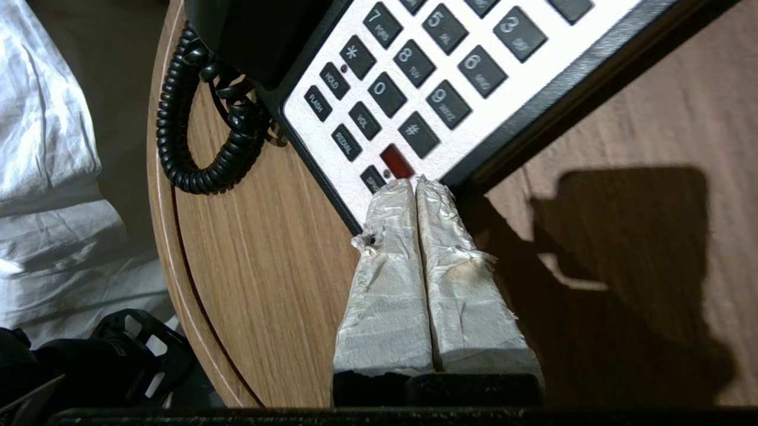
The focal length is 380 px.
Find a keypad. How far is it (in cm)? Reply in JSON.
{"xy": [414, 71], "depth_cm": 13.6}
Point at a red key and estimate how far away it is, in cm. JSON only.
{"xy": [396, 161], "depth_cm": 14.6}
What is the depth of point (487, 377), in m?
0.065
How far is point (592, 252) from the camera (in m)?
0.151
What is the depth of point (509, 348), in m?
0.072
